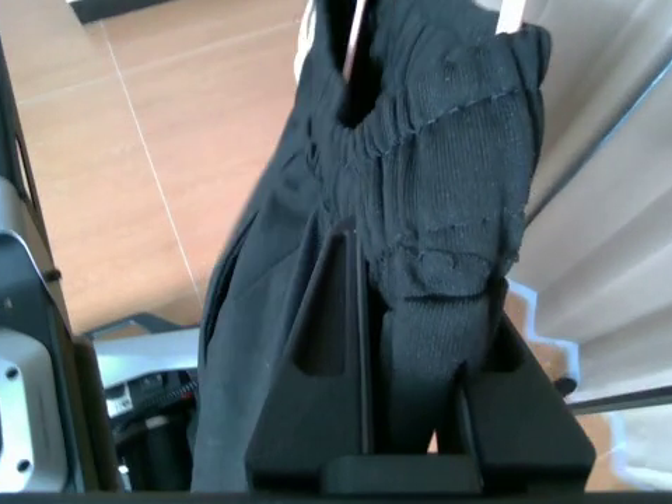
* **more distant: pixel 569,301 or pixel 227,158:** Pixel 227,158
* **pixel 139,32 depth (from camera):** 5 ft
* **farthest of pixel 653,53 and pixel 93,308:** Pixel 93,308
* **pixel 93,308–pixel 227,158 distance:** 2 ft
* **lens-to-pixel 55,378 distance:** 1 ft
